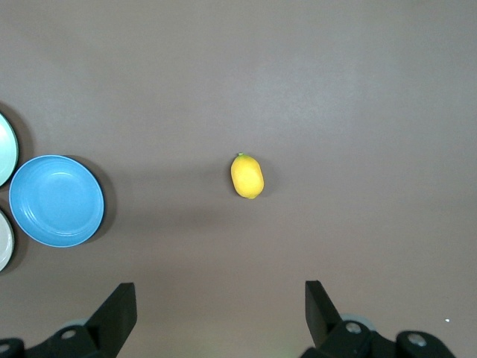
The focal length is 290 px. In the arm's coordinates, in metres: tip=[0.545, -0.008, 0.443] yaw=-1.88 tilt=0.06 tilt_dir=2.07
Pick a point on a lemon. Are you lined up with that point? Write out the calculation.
Lemon: pixel (247, 176)
Spot straight below the gripper: (240, 179)
Error right in the picture ≈ 0.013 m
Error up in the picture ≈ 0.005 m
Picture right, in the arm's axes = (cos(yaw), sin(yaw)) = (cos(-1.88), sin(-1.88)) = (-0.304, -0.953)
Picture up, in the arm's axes = (-sin(yaw), cos(yaw)) = (0.953, -0.304)
Move = error right · picture right + error up · picture up = 0.013 · (-0.304, -0.953) + 0.005 · (0.953, -0.304) = (0.001, -0.014) m
New position = tip + move = (0.545, -0.008) + (0.001, -0.014) = (0.546, -0.022) m
Distance to move = √(0.001² + (-0.014)²) = 0.014 m
Lined up (within 0.02 m)? 0.014 < 0.02, so yes
